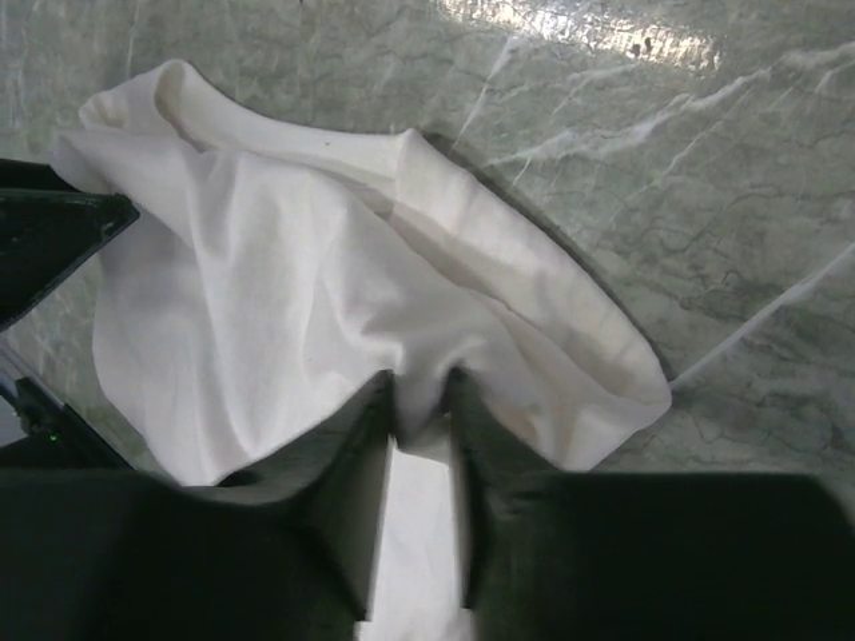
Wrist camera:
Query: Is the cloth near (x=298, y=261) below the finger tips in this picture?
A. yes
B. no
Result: B. no
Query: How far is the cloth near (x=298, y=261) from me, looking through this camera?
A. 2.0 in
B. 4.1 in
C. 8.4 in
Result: C. 8.4 in
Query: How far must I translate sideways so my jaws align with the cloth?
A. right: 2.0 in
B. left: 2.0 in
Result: B. left: 2.0 in
